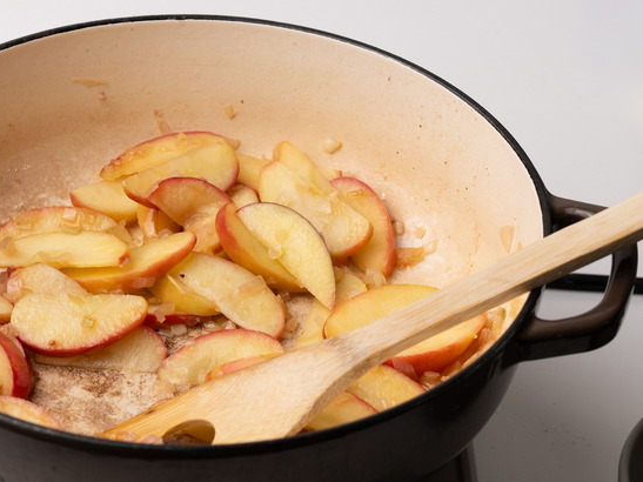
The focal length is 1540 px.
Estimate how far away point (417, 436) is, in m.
0.56
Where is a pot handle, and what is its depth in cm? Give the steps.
Pixel: (590, 320)
Endpoints: (560, 355), (602, 208)
Size in pixels = √((602 − 560)² + (355 − 208)²) = 153 px
Real size ≈ 5.8 cm
Depth = focal length × real size / size in pixels = 1540 × 5.8 / 153 = 58.4 cm
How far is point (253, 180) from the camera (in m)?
0.76
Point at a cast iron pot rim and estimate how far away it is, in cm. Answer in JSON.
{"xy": [163, 449], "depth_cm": 52.7}
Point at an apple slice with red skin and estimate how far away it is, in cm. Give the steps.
Pixel: (393, 302)
Endpoints: (339, 305), (468, 346)
Size in pixels = √((468 − 339)² + (346 − 305)²) = 135 px
Real size ≈ 5.9 cm
Depth = focal length × real size / size in pixels = 1540 × 5.9 / 135 = 67.3 cm
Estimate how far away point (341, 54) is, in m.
0.75
